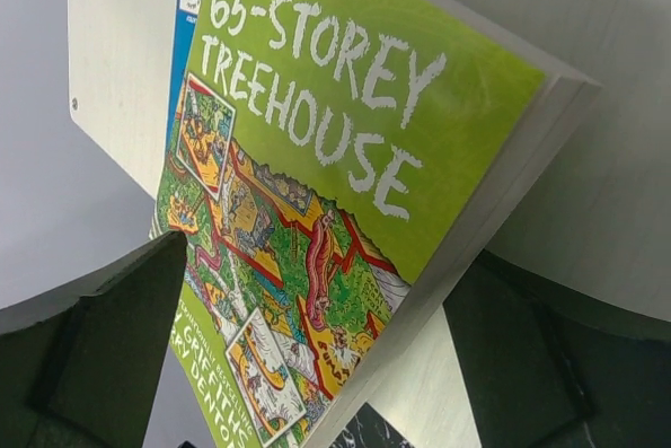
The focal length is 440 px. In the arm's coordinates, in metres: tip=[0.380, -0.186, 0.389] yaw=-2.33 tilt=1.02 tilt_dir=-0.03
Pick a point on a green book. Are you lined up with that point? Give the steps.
Green book: at (333, 189)
Where the gripper would land, going straight down: (309, 239)
Offset right in the picture ≈ 0.034 m
Offset up in the picture ≈ 0.025 m
Picture right, in the arm's axes = (cos(yaw), sin(yaw)) = (cos(-2.33), sin(-2.33)) = (-0.688, -0.725)
Picture up, in the arm's axes = (-sin(yaw), cos(yaw)) = (0.725, -0.688)
Move = offset right * picture right + offset up * picture up = 0.034 * (-0.688, -0.725) + 0.025 * (0.725, -0.688) = (-0.005, -0.042) m
Goal = tip + move = (0.380, -0.186) + (-0.005, -0.042) = (0.375, -0.228) m
Length of the move = sqrt((-0.005)^2 + (-0.042)^2) = 0.042 m
Lined up (within 0.02 m)? 0.042 >= 0.02, so no
